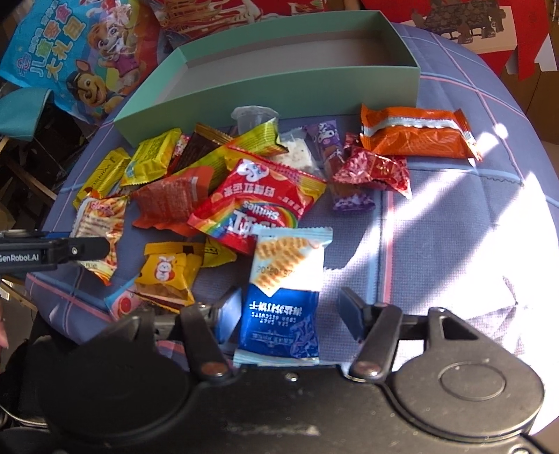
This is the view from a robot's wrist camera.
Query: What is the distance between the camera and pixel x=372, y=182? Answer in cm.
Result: About 16.7 centimetres.
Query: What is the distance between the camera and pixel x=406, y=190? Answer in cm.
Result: About 16.4 centimetres.
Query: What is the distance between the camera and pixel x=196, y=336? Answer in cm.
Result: About 7.0 centimetres.
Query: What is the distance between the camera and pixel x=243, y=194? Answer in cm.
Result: About 18.3 centimetres.
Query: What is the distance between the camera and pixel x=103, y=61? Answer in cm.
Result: About 38.0 centimetres.
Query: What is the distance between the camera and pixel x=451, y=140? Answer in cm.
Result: About 18.5 centimetres.
